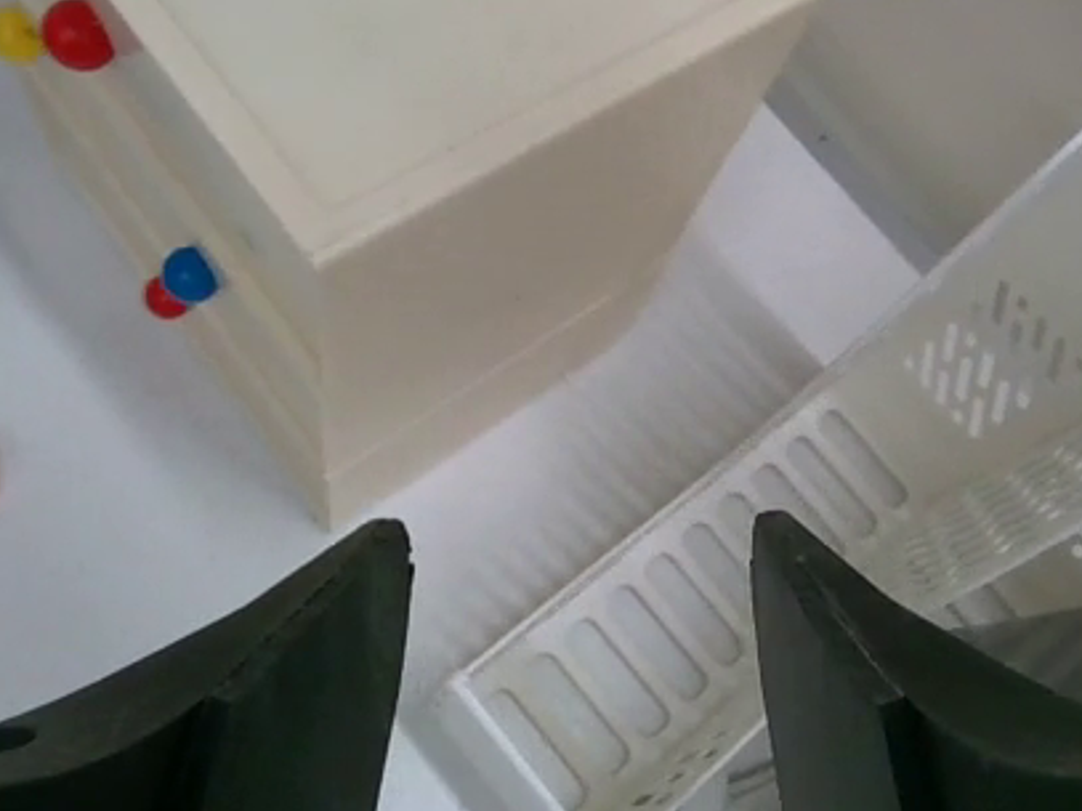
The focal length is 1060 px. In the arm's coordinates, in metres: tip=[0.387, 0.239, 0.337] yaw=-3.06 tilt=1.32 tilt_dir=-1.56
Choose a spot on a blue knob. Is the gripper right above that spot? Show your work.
Blue knob: at (190, 277)
Spot straight below the gripper: (400, 765)
Offset right in the image ~ -0.090 m
Offset up in the image ~ 0.139 m
Image right, in the arm's axes = (cos(yaw), sin(yaw)) = (cos(-3.06), sin(-3.06)) = (-0.997, -0.082)
Image up, in the arm's axes = (-sin(yaw), cos(yaw)) = (0.082, -0.997)
Move = offset right * image right + offset up * image up = -0.090 * (-0.997, -0.082) + 0.139 * (0.082, -0.997) = (0.101, -0.131) m
New position = tip + move = (0.387, 0.239) + (0.101, -0.131) = (0.488, 0.108) m
Length of the move = sqrt(0.101**2 + (-0.131)**2) = 0.165 m
Lined up (within 0.02 m)? 0.165 >= 0.02, so no
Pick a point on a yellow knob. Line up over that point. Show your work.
Yellow knob: at (11, 35)
Spot straight below the gripper: (400, 765)
Offset right in the image ~ -0.161 m
Offset up in the image ~ 0.223 m
Image right, in the arm's axes = (cos(yaw), sin(yaw)) = (cos(-3.06), sin(-3.06)) = (-0.997, -0.082)
Image up, in the arm's axes = (-sin(yaw), cos(yaw)) = (0.082, -0.997)
Move = offset right * image right + offset up * image up = -0.161 * (-0.997, -0.082) + 0.223 * (0.082, -0.997) = (0.179, -0.209) m
New position = tip + move = (0.387, 0.239) + (0.179, -0.209) = (0.566, 0.030) m
Length of the move = sqrt(0.179**2 + (-0.209)**2) = 0.275 m
Lined up to begin with (within 0.02 m)? 0.275 >= 0.02, so no
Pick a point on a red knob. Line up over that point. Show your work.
Red knob: at (75, 38)
Spot straight below the gripper: (400, 765)
Offset right in the image ~ -0.115 m
Offset up in the image ~ 0.160 m
Image right, in the arm's axes = (cos(yaw), sin(yaw)) = (cos(-3.06), sin(-3.06)) = (-0.997, -0.082)
Image up, in the arm's axes = (-sin(yaw), cos(yaw)) = (0.082, -0.997)
Move = offset right * image right + offset up * image up = -0.115 * (-0.997, -0.082) + 0.160 * (0.082, -0.997) = (0.128, -0.150) m
New position = tip + move = (0.387, 0.239) + (0.128, -0.150) = (0.515, 0.089) m
Length of the move = sqrt(0.128**2 + (-0.150)**2) = 0.197 m
Lined up to begin with (within 0.02 m)? 0.197 >= 0.02, so no
